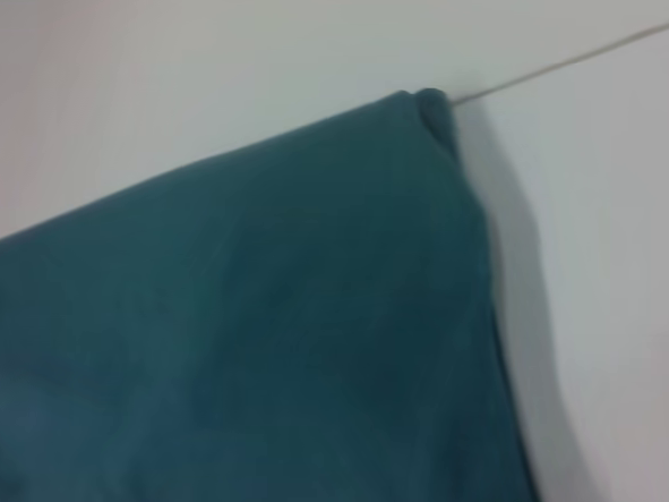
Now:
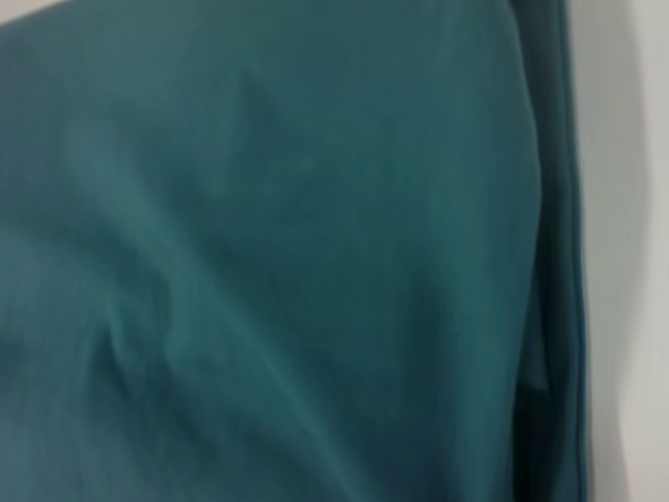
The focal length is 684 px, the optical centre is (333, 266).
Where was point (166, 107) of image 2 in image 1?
[102, 479]
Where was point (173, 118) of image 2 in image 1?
[108, 492]
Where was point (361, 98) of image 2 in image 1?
[285, 476]
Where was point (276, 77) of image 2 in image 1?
[206, 454]
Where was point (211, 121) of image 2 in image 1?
[143, 497]
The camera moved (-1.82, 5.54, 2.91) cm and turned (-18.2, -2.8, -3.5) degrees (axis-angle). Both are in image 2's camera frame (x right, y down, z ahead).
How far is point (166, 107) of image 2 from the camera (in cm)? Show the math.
Same point in image 1: (102, 479)
Lens distortion: small
With the camera's turn undone = (102, 479) rotated by (18.2, 2.8, 3.5) degrees = (142, 241)
Parallax in y = 241 - 107 = 134 px
Pixels from centre = 241 - 266 = -25 px
Depth = (focal length * move down - pixels from centre * move ahead) / parallax = (684 * 5.54 - (-25) * 2.91) / 134 = (3789.36 - (-72.75)) / 134 = 3862.11 / 134 = 28.8 cm
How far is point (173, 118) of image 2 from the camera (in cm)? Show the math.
Same point in image 1: (108, 492)
Lens distortion: small
With the camera's turn undone = (108, 492) rotated by (18.2, 2.8, 3.5) degrees = (148, 253)
Parallax in y = 253 - 118 = 135 px
Pixels from centre = 253 - 266 = -13 px
Depth = (focal length * move down - pixels from centre * move ahead) / parallax = (684 * 5.54 - (-13) * 2.91) / 135 = (3789.36 - (-37.83)) / 135 = 3827.19 / 135 = 28.3 cm
